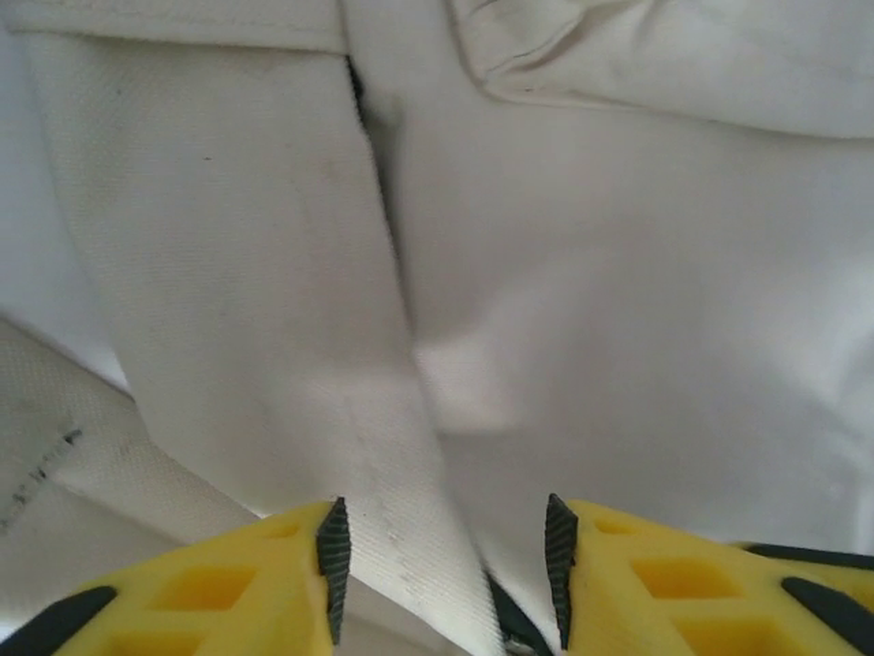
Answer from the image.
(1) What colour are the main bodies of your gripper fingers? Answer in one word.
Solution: yellow
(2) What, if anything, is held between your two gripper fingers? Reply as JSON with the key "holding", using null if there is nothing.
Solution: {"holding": null}
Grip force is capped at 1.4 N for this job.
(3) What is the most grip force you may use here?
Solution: 1.4 N
(4) Looking at this frame, how far are the fingertips from the point at (615, 274)?
Solution: 9.8 centimeters
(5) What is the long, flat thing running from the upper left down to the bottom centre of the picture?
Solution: a wide cream fabric strap
